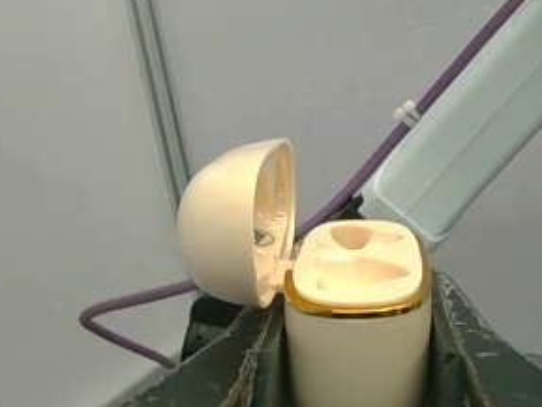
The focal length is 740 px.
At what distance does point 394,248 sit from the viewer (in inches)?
4.80

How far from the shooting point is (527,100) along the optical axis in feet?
1.277

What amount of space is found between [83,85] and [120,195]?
148 millimetres

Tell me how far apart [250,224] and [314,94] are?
826 millimetres

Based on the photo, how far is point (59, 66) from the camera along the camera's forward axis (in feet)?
2.978

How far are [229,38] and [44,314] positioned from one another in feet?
1.323

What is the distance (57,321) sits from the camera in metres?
0.901

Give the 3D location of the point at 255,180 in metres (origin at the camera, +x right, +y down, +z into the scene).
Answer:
(-0.002, -0.003, 0.108)

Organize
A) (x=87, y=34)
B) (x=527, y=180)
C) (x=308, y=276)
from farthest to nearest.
1. (x=87, y=34)
2. (x=527, y=180)
3. (x=308, y=276)

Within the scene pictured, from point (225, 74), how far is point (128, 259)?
10.79 inches

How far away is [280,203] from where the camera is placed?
0.445 ft

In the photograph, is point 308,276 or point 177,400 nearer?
point 177,400

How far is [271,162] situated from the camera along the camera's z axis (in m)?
0.126

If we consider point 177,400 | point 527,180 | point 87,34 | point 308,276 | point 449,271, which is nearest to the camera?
point 177,400

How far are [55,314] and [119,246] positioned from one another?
0.408 feet

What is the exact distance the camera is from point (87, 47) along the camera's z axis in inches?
37.13

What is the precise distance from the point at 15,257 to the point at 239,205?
803mm

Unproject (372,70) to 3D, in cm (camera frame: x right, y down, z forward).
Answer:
(12.1, -15.8, 86.5)

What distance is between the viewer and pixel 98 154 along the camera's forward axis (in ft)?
3.145

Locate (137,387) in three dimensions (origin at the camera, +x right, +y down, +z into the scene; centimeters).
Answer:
(-16.6, 23.4, 96.6)

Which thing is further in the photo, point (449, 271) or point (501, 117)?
point (449, 271)

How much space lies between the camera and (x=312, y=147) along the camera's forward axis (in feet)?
3.083
